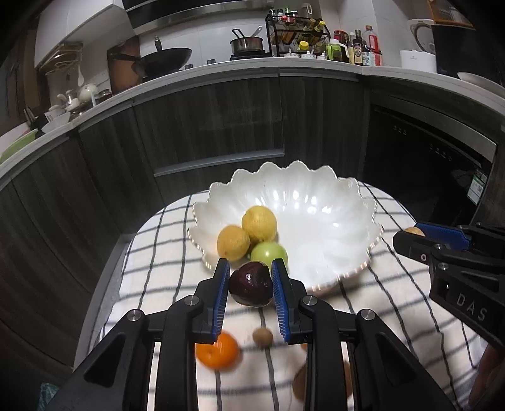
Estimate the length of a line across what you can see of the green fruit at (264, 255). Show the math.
True size ≈ 4.7 cm
Edges: (250, 256), (287, 254)
Apparent size = √((287 − 250)² + (256 − 254)²) = 37 px
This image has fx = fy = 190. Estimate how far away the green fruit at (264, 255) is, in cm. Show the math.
Depth = focal length × true size ÷ apparent size = 190 × 4.7 ÷ 37 = 24.1 cm
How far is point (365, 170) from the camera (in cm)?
80.1
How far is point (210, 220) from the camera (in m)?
0.315
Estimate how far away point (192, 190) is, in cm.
86.6
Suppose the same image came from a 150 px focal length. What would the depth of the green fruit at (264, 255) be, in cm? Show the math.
Depth = focal length × true size ÷ apparent size = 150 × 4.7 ÷ 37 = 19.1 cm
